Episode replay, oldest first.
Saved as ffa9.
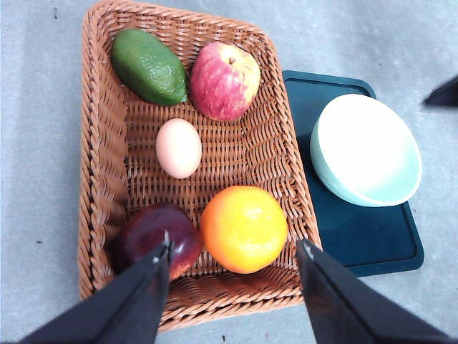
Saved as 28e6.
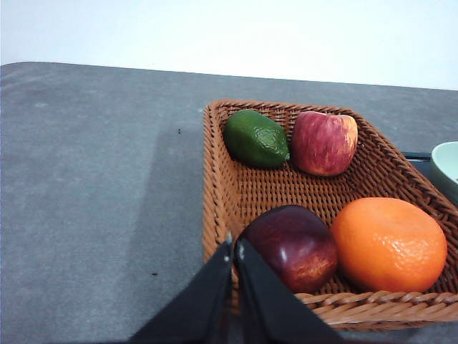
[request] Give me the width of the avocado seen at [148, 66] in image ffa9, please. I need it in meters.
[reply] approximately 0.055 m
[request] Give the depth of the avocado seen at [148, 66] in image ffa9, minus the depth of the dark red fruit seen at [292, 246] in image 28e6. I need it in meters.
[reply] 0.107 m
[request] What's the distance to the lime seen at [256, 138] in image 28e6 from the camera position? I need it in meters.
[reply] approximately 0.350 m
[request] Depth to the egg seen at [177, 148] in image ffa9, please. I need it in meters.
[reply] approximately 0.299 m
